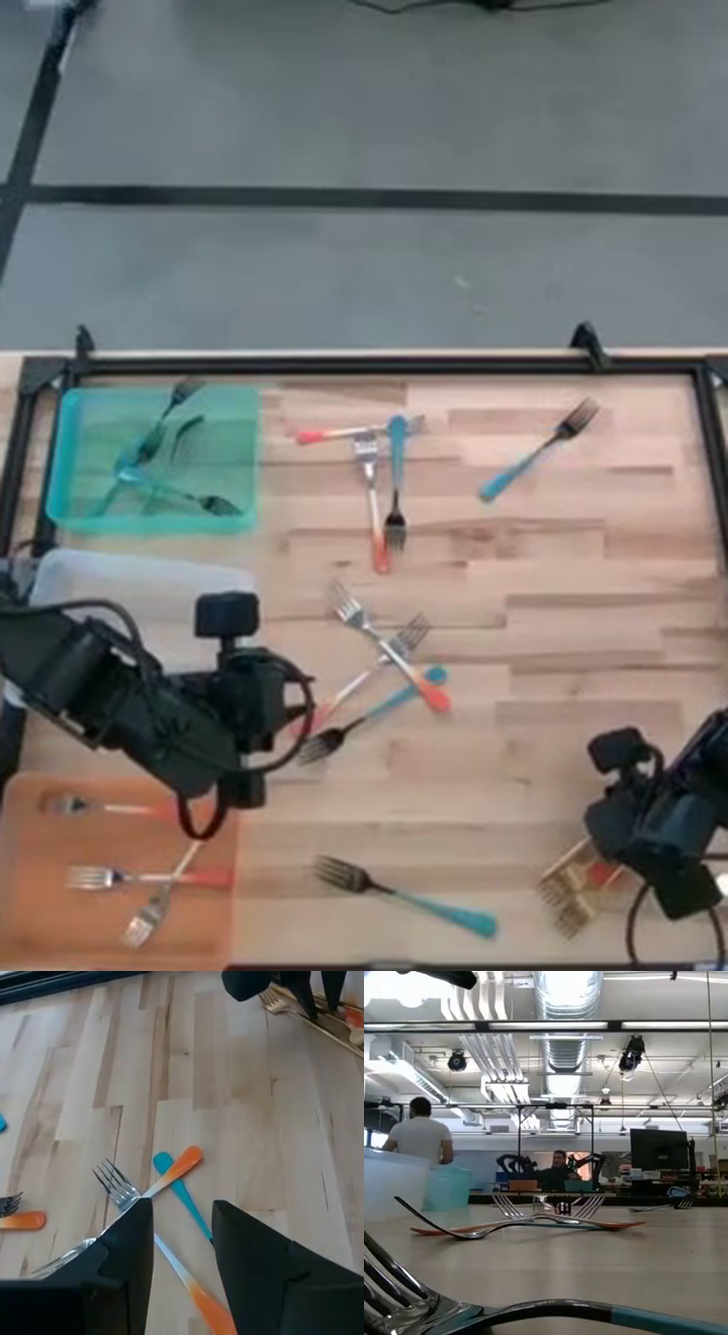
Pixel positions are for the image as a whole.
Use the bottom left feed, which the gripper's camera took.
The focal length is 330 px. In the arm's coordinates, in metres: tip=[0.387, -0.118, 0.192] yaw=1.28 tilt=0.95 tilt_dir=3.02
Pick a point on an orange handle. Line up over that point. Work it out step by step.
Orange handle: pixel (206, 1305)
Spot straight below the gripper: (222, 1307)
Gap right in the picture ~ -0.012 m
Gap up in the picture ~ 0.003 m
Picture right, in the arm's axes = (cos(yaw), sin(yaw)) = (cos(1.28), sin(1.28)) = (0.287, 0.958)
Picture up, in the arm's axes = (-sin(yaw), cos(yaw)) = (-0.958, 0.287)
Move = gap right * picture right + gap up * picture up = -0.012 * (0.287, 0.958) + 0.003 * (-0.958, 0.287) = (-0.006, -0.011) m
New position = tip + move = (0.387, -0.118) + (-0.006, -0.011) = (0.381, -0.129) m
Length of the move = sqrt((-0.006)**2 + (-0.011)**2) = 0.013 m
Lined up already (within 0.02 m)? 0.013 < 0.02, so yes
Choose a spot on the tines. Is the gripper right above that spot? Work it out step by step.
Tines: pixel (115, 1182)
Spot straight below the gripper: (222, 1307)
Gap right in the picture ~ -0.099 m
Gap up in the picture ~ 0.129 m
Picture right, in the arm's axes = (cos(yaw), sin(yaw)) = (cos(1.28), sin(1.28)) = (0.287, 0.958)
Picture up, in the arm's axes = (-sin(yaw), cos(yaw)) = (-0.958, 0.287)
Move = gap right * picture right + gap up * picture up = -0.099 * (0.287, 0.958) + 0.129 * (-0.958, 0.287) = (-0.152, -0.058) m
New position = tip + move = (0.387, -0.118) + (-0.152, -0.058) = (0.235, -0.176) m
Length of the move = sqrt((-0.152)**2 + (-0.058)**2) = 0.163 m
Lined up (within 0.02 m)? 0.163 >= 0.02, so no
